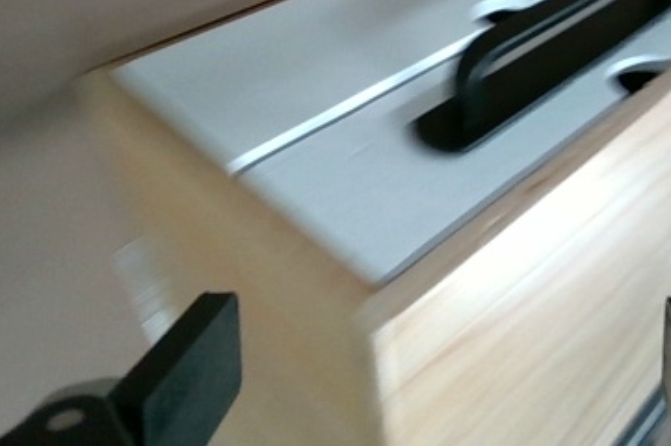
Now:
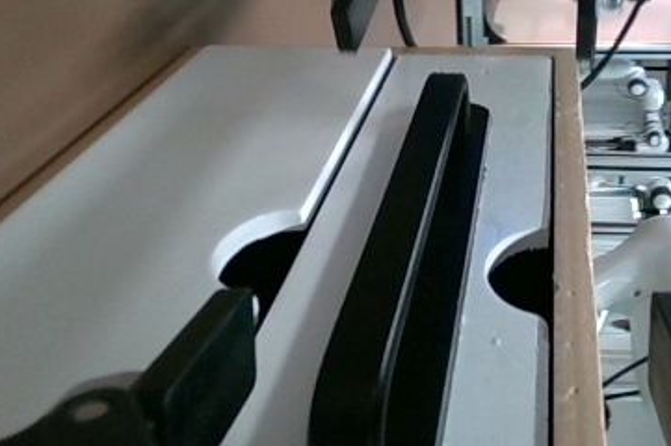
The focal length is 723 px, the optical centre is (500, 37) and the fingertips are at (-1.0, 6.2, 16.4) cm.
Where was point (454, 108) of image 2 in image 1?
out of view
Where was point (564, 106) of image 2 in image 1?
out of view
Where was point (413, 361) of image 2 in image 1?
[520, 83]
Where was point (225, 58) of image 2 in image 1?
out of view
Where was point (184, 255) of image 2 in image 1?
[461, 0]
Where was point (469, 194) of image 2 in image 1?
[636, 25]
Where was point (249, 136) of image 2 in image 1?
out of view
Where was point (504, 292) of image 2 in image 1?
[618, 82]
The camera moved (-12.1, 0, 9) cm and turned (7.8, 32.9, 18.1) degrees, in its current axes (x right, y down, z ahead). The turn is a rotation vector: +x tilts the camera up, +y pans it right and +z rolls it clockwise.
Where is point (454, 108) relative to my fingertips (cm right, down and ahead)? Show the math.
Match in image 1: out of view, so can't triangulate
Depth by eye ≈ 25.2 cm
Right of the camera = (x − centre x) × depth ÷ focal length = (454 − 500) × 25.2 ÷ 723 = -1.6 cm
Down from the camera = (y − centre y) × depth ÷ focal length = (108 − 37) × 25.2 ÷ 723 = 2.5 cm
From the fingertips = (right, down, depth) − fingertips = (-1.6, 2.5, 25.2) − (-1.0, 6.2, 16.4) = (-0.6, -3.7, 8.8) cm
Would closing now pinch that exact spot? no
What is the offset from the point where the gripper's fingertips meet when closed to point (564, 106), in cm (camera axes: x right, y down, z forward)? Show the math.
Match in image 1: out of view, so can't triangulate
Depth by eye ≈ 31.5 cm
Right of the camera = (x − centre x) × depth ÷ focal length = (564 − 500) × 31.5 ÷ 723 = 2.8 cm
Down from the camera = (y − centre y) × depth ÷ focal length = (106 − 37) × 31.5 ÷ 723 = 3.0 cm
From the fingertips = (right, down, depth) − fingertips = (2.8, 3.0, 31.5) − (-1.0, 6.2, 16.4) = (3.8, -3.2, 15.1) cm
Would closing now pinch that exact spot? no
